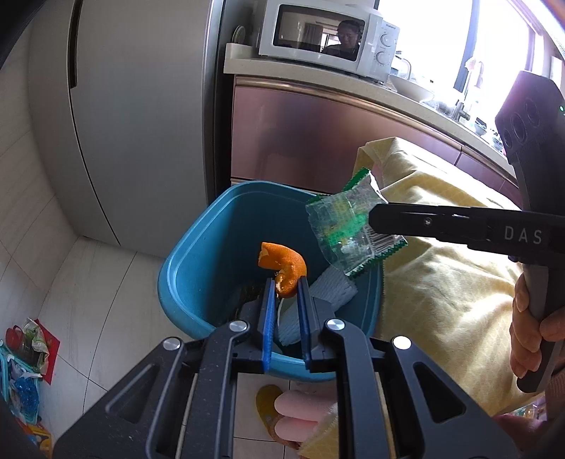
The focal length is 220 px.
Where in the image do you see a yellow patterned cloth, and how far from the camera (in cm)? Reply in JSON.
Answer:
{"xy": [441, 282], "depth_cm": 13.1}

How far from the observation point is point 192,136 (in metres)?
0.471

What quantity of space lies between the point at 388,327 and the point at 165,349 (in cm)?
15.1

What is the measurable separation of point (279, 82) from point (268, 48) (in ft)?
0.771

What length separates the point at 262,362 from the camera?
66mm

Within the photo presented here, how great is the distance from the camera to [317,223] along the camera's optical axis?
6.08 inches

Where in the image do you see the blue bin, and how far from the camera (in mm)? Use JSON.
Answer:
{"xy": [184, 268], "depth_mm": 191}

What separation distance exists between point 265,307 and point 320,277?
0.650ft

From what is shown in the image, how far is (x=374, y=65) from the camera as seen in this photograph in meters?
0.531

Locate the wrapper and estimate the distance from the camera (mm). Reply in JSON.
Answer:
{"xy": [339, 226], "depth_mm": 148}

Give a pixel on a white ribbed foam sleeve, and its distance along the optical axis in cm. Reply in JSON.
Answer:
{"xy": [335, 286], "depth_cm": 25.2}

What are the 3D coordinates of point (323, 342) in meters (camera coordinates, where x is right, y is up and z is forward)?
(0.015, -0.044, 0.074)

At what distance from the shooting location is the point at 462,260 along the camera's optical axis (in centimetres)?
15.2

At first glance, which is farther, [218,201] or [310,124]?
[310,124]

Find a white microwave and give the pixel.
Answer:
(328,35)

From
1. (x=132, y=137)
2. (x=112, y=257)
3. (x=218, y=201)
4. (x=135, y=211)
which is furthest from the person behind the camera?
(x=112, y=257)

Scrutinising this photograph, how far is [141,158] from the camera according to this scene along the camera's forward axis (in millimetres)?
508

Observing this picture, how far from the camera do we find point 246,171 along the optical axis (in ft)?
2.128

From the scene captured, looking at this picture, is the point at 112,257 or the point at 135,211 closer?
the point at 135,211

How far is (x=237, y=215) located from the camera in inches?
10.69

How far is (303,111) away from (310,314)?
0.534 meters

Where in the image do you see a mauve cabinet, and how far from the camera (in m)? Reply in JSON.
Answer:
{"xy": [317, 133], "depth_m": 0.543}

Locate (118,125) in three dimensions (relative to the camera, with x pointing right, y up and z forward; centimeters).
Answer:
(-47.0, 29.0, 42.7)
